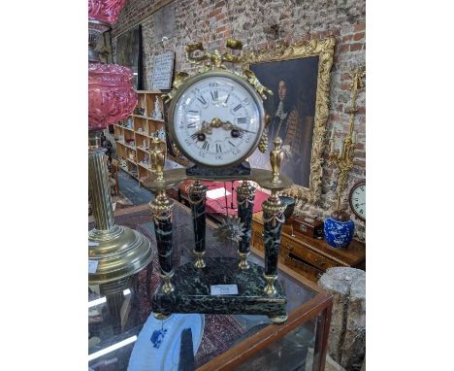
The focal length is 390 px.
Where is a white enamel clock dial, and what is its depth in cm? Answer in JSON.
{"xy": [217, 120], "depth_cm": 54.7}
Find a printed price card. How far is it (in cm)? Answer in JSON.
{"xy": [224, 289], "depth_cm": 62.3}
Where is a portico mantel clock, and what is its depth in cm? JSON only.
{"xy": [217, 155], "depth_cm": 56.3}
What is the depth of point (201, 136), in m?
0.558
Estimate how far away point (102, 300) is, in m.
0.647
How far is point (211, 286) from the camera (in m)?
0.632
